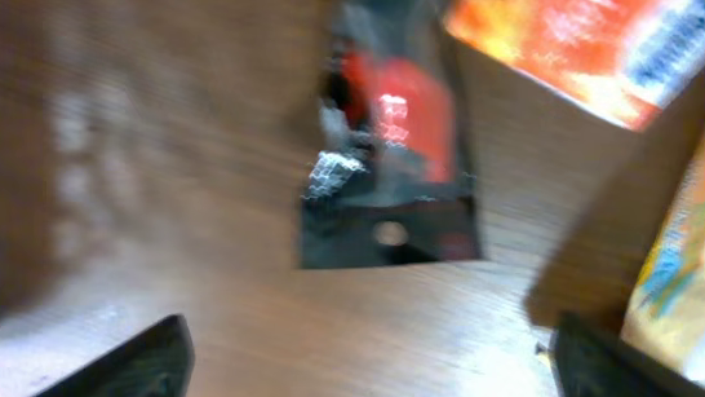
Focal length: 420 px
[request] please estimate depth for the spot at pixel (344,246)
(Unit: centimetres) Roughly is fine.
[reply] It's roughly 18 centimetres from the lens.
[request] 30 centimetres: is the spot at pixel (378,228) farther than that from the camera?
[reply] no
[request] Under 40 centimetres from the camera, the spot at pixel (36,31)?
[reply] yes
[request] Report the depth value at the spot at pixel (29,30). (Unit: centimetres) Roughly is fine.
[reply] 18 centimetres, roughly.
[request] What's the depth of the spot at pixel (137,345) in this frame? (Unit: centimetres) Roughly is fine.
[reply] 8 centimetres or so.
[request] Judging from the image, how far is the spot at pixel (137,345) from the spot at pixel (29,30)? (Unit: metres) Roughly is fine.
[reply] I'd say 0.17 metres.
